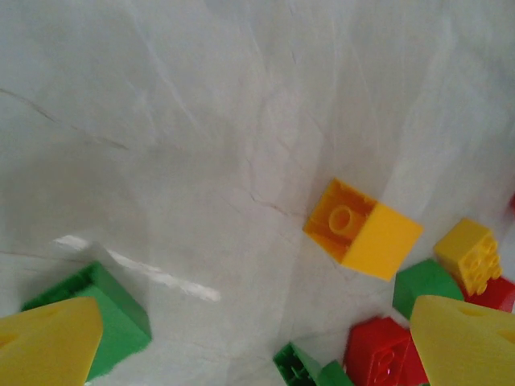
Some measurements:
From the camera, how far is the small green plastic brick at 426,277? Depth: 207 millimeters.
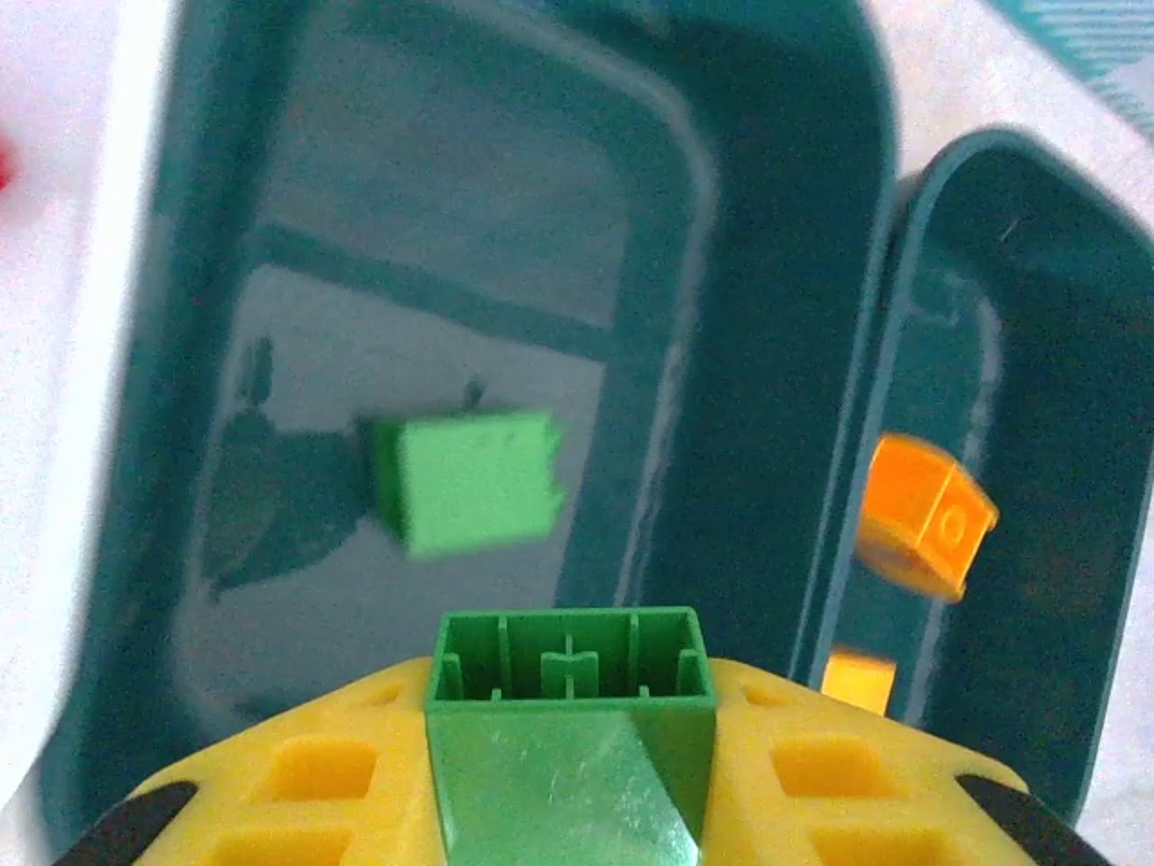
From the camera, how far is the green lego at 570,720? Depth: 73 millimeters.
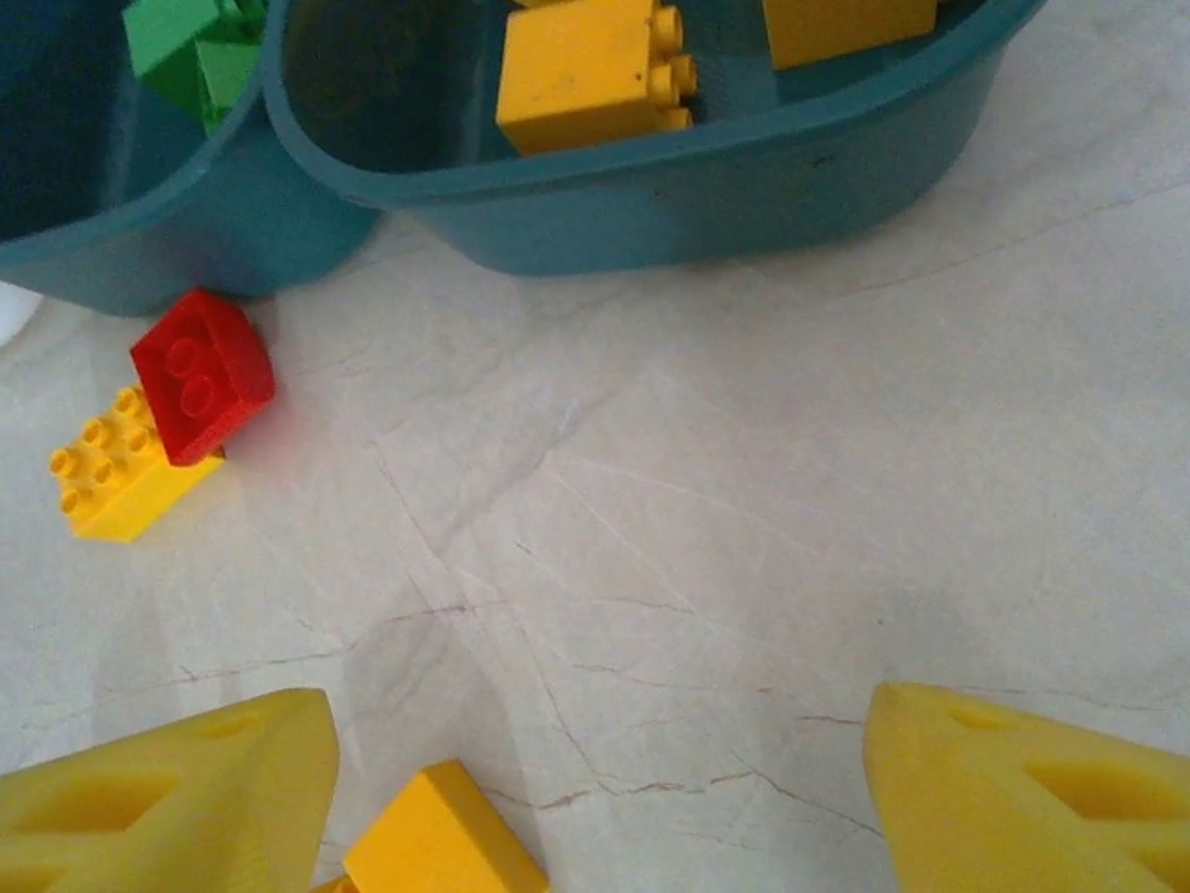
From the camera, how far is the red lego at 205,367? Depth: 220 millimeters.
